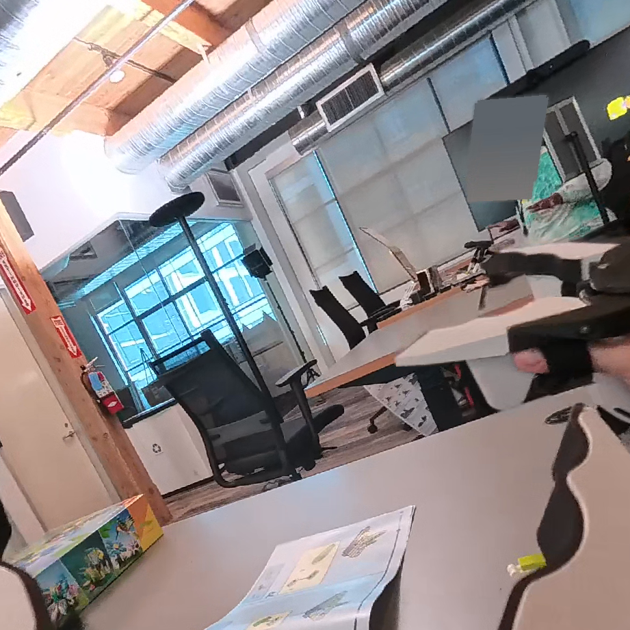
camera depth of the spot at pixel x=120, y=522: 23.9 in
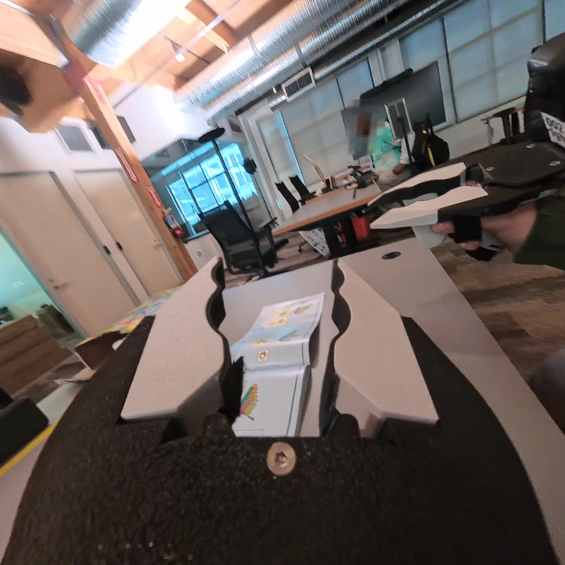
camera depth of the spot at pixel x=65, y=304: 133.6 in
